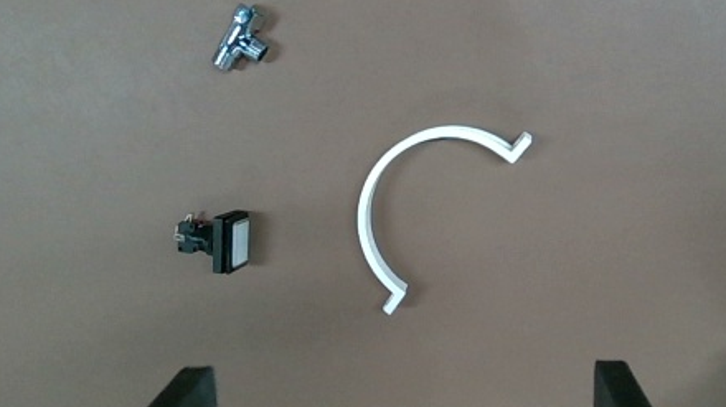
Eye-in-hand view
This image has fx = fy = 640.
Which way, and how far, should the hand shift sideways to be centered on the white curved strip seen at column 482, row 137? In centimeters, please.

right: 3.8

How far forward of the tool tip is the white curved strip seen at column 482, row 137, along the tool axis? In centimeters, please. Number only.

38.2

